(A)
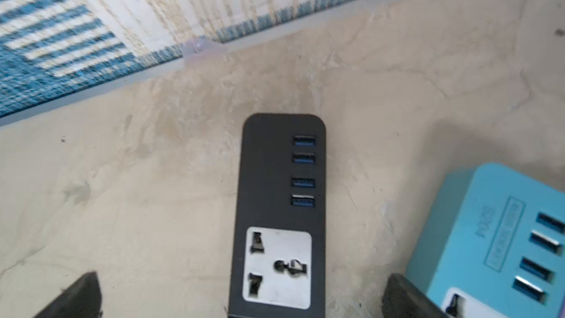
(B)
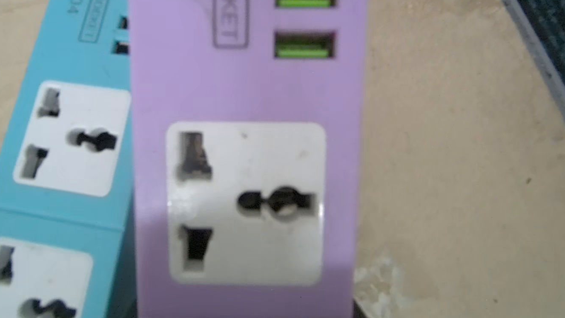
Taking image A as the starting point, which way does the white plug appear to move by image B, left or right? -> Left
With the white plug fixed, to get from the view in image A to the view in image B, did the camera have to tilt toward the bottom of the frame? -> Yes
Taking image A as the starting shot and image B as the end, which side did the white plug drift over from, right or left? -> Right
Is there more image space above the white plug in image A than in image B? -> Yes
